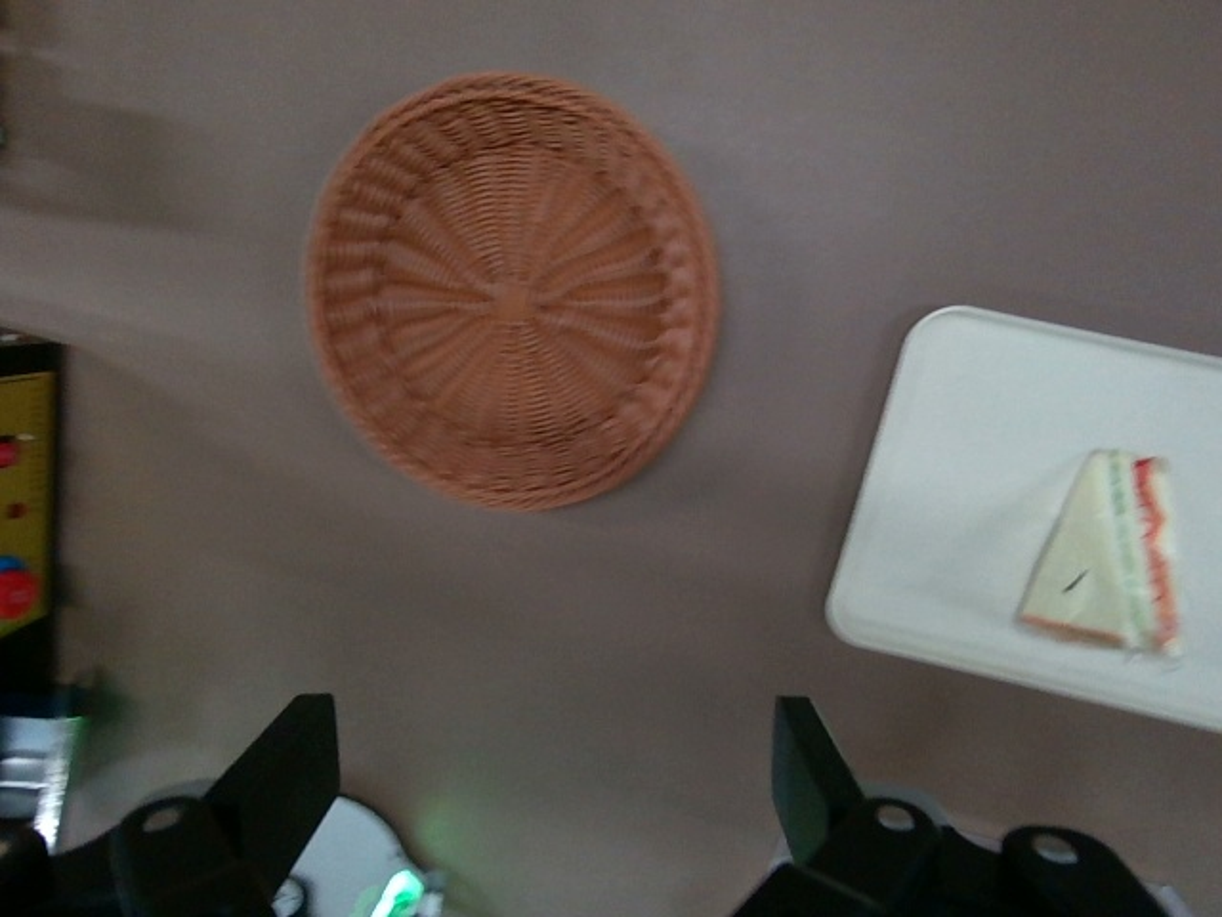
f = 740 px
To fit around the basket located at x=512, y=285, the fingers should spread 29 cm.
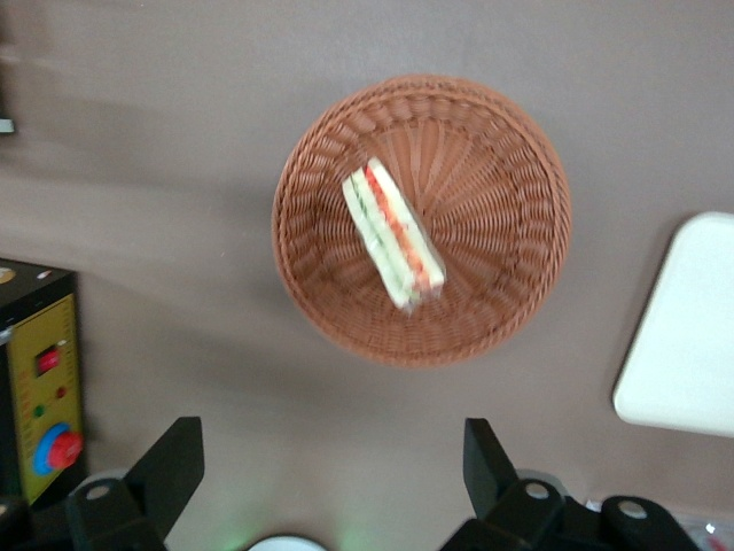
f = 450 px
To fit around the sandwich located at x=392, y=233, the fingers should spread 5 cm.
